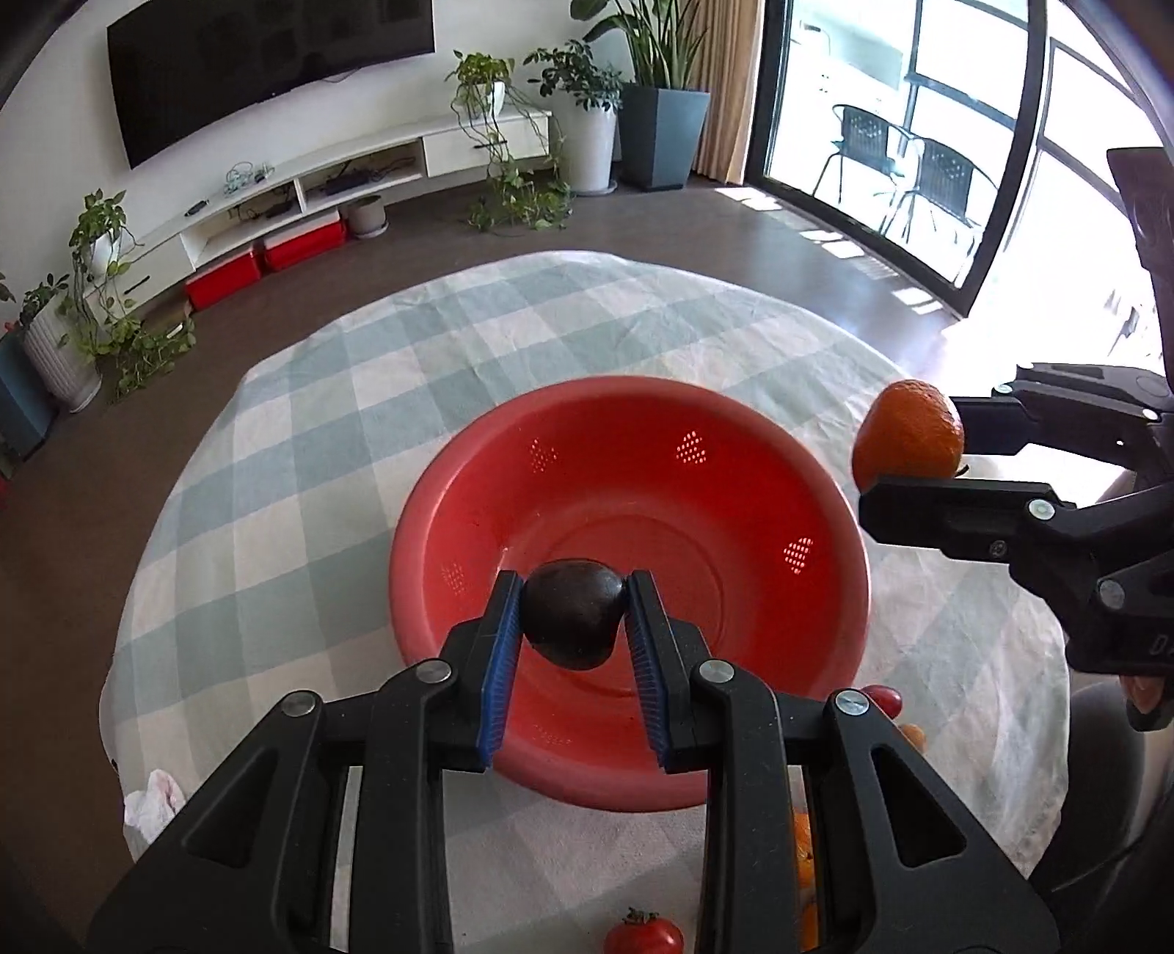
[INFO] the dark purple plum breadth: 0.025 m.
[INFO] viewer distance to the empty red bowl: 0.226 m.
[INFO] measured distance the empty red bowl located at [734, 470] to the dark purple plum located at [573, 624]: 0.152 m.
